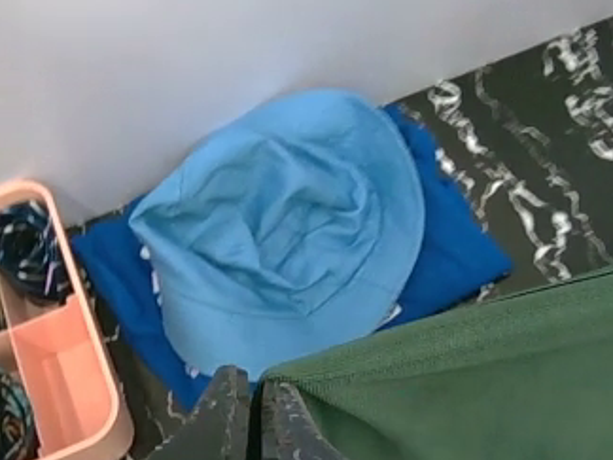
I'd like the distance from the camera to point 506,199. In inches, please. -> 26.1 in
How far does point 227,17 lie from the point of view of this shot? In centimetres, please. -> 56.0 cm
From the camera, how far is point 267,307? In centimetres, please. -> 57.7 cm
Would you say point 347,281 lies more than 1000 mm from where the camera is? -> No
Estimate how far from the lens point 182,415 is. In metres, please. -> 0.110 m
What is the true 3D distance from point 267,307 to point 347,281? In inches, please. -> 2.7 in
